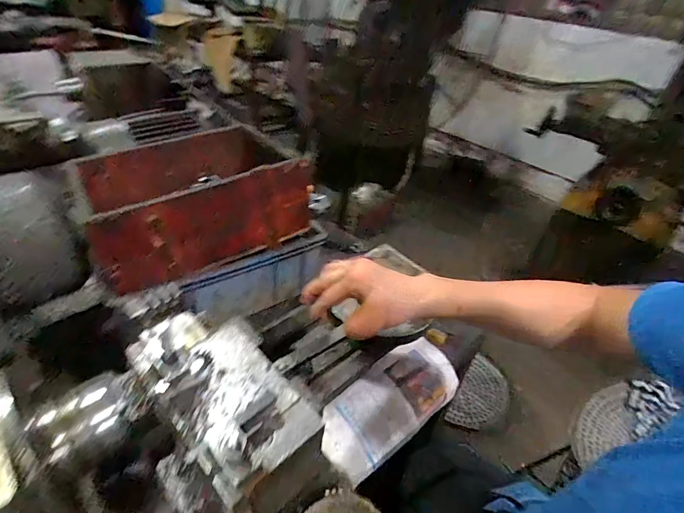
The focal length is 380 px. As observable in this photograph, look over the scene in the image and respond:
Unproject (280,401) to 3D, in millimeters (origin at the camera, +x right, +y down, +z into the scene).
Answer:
(-66, 155, 407)

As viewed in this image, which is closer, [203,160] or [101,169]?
[101,169]

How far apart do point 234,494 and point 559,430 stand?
1.425 meters

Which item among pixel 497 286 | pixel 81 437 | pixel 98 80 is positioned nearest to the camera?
pixel 81 437

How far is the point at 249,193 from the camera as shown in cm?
62.1

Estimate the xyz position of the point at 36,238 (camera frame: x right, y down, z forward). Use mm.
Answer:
(-408, -24, 505)

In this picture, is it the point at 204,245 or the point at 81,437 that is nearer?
the point at 81,437

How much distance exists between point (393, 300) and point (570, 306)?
18.9 centimetres

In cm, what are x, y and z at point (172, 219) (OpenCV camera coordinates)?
(-25.9, -5.6, 57.9)

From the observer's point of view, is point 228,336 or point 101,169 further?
point 101,169

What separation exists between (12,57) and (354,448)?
2.691 metres

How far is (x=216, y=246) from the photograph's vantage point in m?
0.642

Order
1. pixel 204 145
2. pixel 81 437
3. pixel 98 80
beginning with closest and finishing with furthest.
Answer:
pixel 81 437 < pixel 204 145 < pixel 98 80

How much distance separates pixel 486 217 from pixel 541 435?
1239mm

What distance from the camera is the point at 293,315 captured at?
1.919ft

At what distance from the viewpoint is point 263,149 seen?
0.814 m

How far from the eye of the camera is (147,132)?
892mm

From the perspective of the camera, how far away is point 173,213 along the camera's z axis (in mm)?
576

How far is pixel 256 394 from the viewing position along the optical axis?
16.12 inches

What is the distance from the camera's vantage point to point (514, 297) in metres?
0.416

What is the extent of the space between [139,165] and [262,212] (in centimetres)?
26.6

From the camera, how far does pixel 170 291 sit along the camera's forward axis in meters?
0.544

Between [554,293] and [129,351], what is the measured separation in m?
0.523
